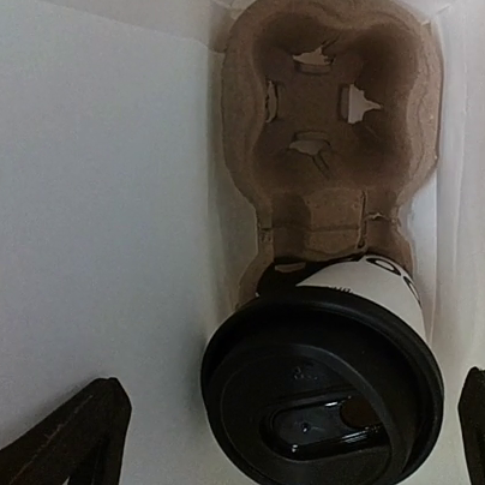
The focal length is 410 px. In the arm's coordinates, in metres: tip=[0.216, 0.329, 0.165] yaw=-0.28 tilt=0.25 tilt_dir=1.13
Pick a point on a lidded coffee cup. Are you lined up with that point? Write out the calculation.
Lidded coffee cup: pixel (323, 371)
Spot straight below the gripper: (289, 369)
Gap right in the picture ≈ 0.010 m
Gap up in the picture ≈ 0.001 m
Picture right, in the arm's axes = (cos(yaw), sin(yaw)) = (cos(-0.28), sin(-0.28)) = (0.961, -0.276)
Picture up, in the arm's axes = (-sin(yaw), cos(yaw)) = (0.276, 0.961)
Move = gap right · picture right + gap up · picture up = 0.010 · (0.961, -0.276) + 0.001 · (0.276, 0.961) = (0.010, -0.002) m
Goal = tip + move = (0.216, 0.329) + (0.010, -0.002) = (0.226, 0.327) m
Distance to move = √(0.010² + (-0.002)²) = 0.010 m
Lined up (within 0.02 m)? 0.010 < 0.02, so yes
